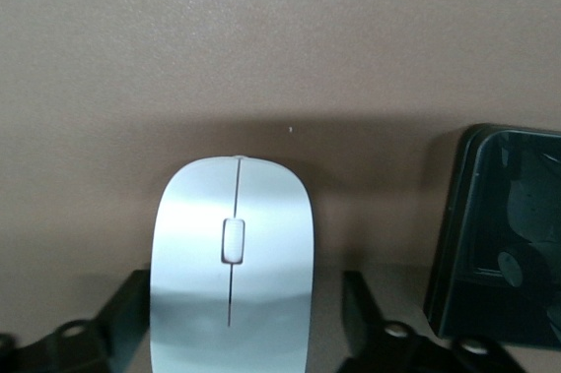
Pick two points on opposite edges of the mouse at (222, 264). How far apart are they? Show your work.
Actual span ≈ 5.8 cm
Edge pixels: (151, 263), (313, 266)
Span in the image = √((313 - 151)² + (266 - 263)²) = 162 px
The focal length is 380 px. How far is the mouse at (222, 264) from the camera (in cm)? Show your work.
Depth = focal length × actual span / span in the image = 380 × 5.8 / 162 = 13.6 cm
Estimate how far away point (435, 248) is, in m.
0.15
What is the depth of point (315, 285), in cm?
15.9
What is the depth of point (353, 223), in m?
0.15
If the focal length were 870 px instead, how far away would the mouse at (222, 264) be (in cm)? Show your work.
Depth = focal length × actual span / span in the image = 870 × 5.8 / 162 = 31.1 cm
